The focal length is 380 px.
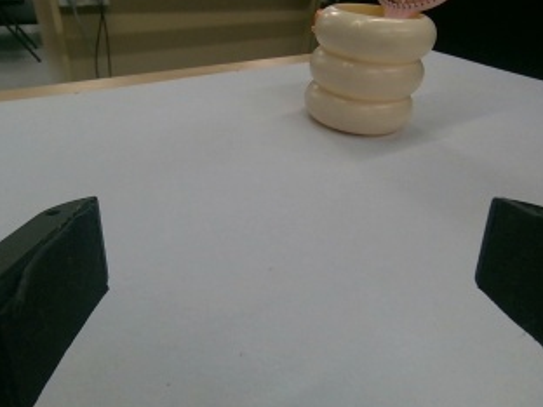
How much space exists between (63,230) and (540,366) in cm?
20.2

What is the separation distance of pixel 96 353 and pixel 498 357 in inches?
7.00

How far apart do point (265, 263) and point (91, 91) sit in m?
0.307

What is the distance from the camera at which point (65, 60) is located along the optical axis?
138.5cm

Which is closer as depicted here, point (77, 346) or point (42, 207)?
point (77, 346)

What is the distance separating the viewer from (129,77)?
479 millimetres

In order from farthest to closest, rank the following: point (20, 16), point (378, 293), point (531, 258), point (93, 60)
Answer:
point (20, 16), point (93, 60), point (378, 293), point (531, 258)

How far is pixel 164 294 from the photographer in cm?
18.5

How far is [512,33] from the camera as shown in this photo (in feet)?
2.405

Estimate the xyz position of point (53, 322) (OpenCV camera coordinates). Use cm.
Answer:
(-4.1, 2.3, 6.9)

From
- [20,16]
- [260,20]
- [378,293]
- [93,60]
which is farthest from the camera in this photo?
[20,16]

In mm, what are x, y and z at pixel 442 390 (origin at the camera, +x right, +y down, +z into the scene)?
(71, 77, 159)

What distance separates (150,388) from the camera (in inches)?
5.76

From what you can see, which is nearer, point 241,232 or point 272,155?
point 241,232

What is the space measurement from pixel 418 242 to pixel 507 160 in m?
0.171

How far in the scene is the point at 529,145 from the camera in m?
0.378

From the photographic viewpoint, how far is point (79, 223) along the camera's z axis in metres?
0.078

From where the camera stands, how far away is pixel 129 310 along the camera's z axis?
17.5 cm

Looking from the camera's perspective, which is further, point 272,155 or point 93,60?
point 93,60

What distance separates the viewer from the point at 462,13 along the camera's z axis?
795mm

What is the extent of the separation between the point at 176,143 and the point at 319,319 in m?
0.199

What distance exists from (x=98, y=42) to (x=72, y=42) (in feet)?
0.301

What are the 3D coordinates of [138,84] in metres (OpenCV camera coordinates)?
(-0.162, -0.145, 0.449)
